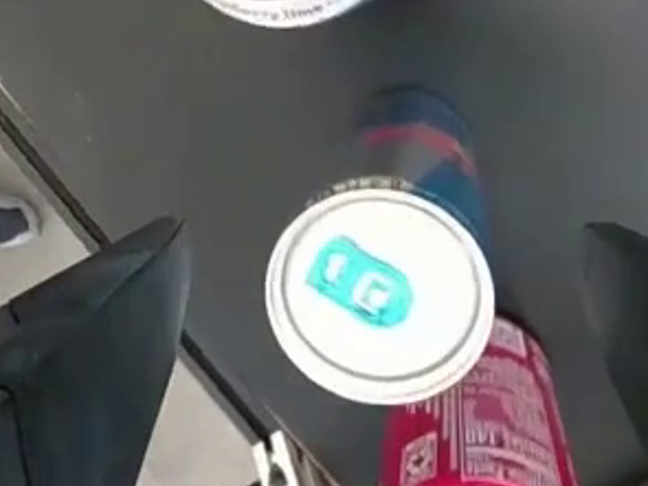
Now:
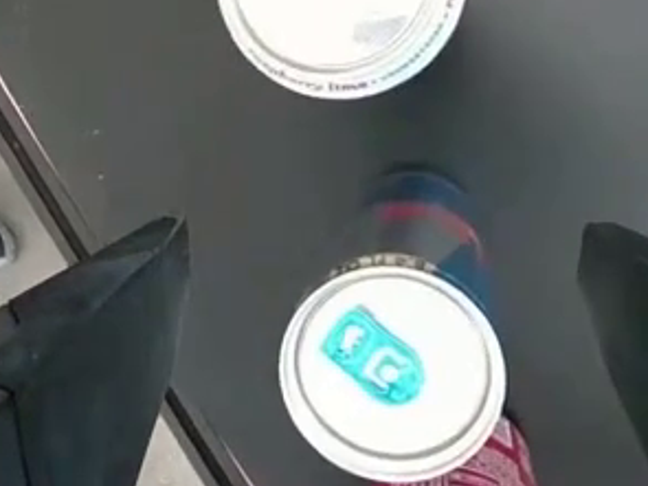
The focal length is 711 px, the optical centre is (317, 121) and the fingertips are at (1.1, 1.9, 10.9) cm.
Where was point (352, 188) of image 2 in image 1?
[339, 113]
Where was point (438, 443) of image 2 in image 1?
[433, 360]
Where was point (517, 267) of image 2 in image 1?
[514, 178]
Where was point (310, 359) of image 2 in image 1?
[297, 291]
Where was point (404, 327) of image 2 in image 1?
[387, 251]
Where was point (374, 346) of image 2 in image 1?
[359, 272]
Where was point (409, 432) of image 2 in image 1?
[403, 353]
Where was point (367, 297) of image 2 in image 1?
[347, 225]
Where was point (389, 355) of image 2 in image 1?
[375, 279]
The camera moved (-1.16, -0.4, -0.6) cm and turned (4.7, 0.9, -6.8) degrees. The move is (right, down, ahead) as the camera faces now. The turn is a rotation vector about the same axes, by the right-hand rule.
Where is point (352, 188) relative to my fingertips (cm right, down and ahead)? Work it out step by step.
Same point in image 1: (339, 113)
Lens distortion: small
With the camera's turn undone = (339, 113) rotated by (-4.7, -0.9, 6.8) degrees = (325, 173)
Shift in x = 325 − 352 = -27 px
Pixels from centre = 325 − 317 = 8 px
Depth = (focal length × move right − pixels from centre × move ahead) ÷ shift = (711 × (-1.16) − 8 × (-0.6)) ÷ (-27) = (-824.76 − (-4.8)) ÷ (-27) = -819.96 ÷ (-27) = 30.4 cm
Right of the camera = (x − centre x) × depth ÷ focal length = (352 − 317) × 30.4 ÷ 711 = 1.5 cm
Down from the camera = (y − centre y) × depth ÷ focal length = (188 − 121) × 30.4 ÷ 711 = 2.9 cm
Offset = (right, down, depth) − fingertips = (1.5, 2.9, 30.4) − (1.1, 1.9, 10.9) = (0.4, 1.0, 19.5) cm
Between the fingers? no
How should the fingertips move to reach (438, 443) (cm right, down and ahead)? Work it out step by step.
Same point in image 1: (433, 360)
Lens distortion: small
With the camera's turn undone = (433, 360) rotated by (-4.7, -0.9, 6.8) degrees = (392, 438)
Shift in x = 392 − 438 = -46 px
Pixels from centre = 392 − 317 = 75 px
Depth = (focal length × move right − pixels from centre × move ahead) ÷ shift = (711 × (-1.16) − 75 × (-0.6)) ÷ (-46) = (-824.76 − (-45)) ÷ (-46) = -779.76 ÷ (-46) = 17.0 cm
Right of the camera = (x − centre x) × depth ÷ focal length = (438 − 317) × 17.0 ÷ 711 = 2.9 cm
Down from the camera = (y − centre y) × depth ÷ focal length = (443 − 121) × 17.0 ÷ 711 = 7.7 cm
Offset = (right, down, depth) − fingertips = (2.9, 7.7, 17.0) − (1.1, 1.9, 10.9) = (1.8, 5.8, 6.1) cm
Between the fingers? no
